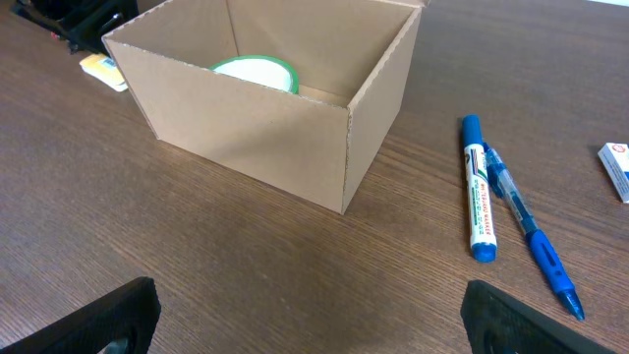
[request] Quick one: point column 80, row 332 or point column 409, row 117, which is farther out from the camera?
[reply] The more distant is point column 409, row 117.
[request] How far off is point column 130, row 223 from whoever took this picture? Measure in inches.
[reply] Roughly 9.7 inches from the viewpoint.
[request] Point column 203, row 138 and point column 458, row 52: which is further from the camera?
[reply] Point column 458, row 52 sits farther back.
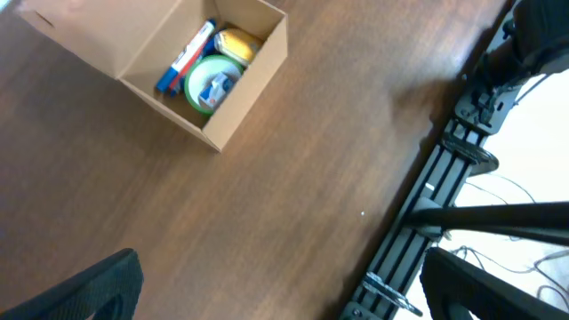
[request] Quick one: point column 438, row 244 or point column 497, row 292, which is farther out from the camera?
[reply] The more distant is point column 438, row 244.
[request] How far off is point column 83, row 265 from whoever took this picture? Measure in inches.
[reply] Roughly 16.3 inches from the viewpoint.
